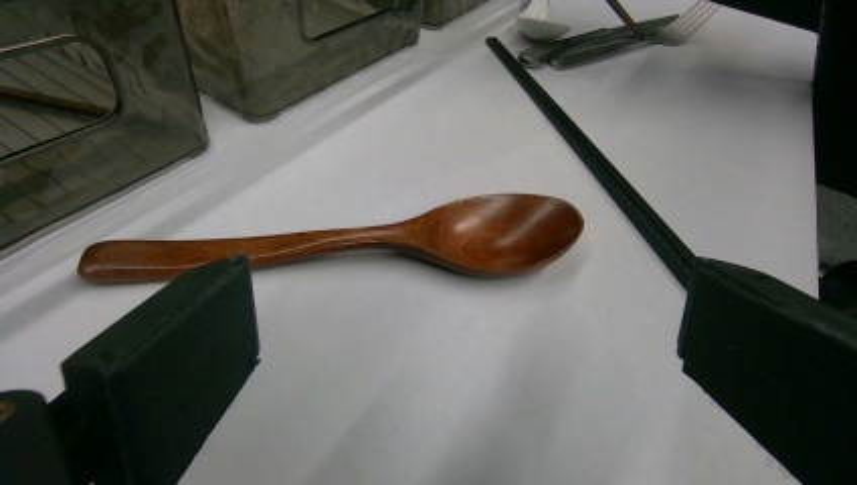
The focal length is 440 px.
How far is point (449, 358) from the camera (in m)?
0.151
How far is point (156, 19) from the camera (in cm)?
15.7
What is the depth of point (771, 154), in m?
0.271
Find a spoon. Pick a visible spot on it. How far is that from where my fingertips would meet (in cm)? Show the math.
Where the fingertips would meet: pixel (466, 271), depth ≈ 11.4 cm
Spoon: pixel (498, 235), depth ≈ 17.8 cm
Forward = object depth - fingertip depth = 17.8 - 11.4 = 6.4 cm
Right of the fingertips ≈ 1.8 cm
Down from the fingertips ≈ -1.0 cm
Straight-line distance = √(forward² + right² + down²) = √(6.4² + 1.8² + (-1.0)²) = 6.7 cm
